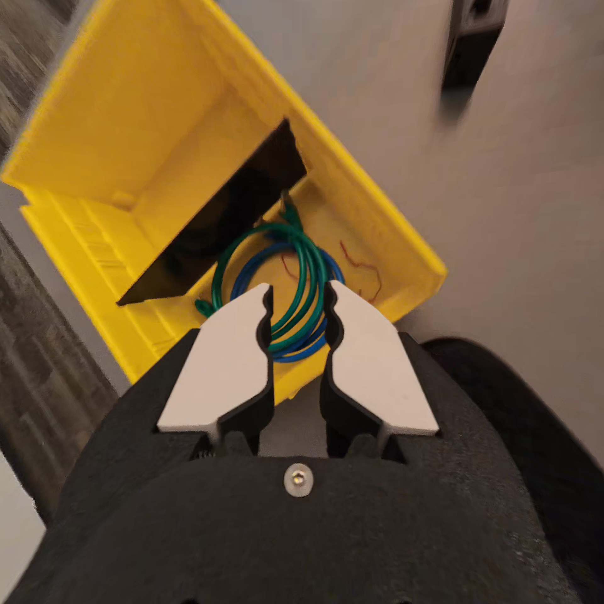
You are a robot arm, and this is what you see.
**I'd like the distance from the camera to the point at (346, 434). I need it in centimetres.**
7.4

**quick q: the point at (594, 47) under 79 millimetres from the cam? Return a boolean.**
false

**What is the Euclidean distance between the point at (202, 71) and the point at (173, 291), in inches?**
8.2

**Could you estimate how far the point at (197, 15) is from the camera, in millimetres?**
180

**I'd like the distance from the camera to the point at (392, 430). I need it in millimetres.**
62

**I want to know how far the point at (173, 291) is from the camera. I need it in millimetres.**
257

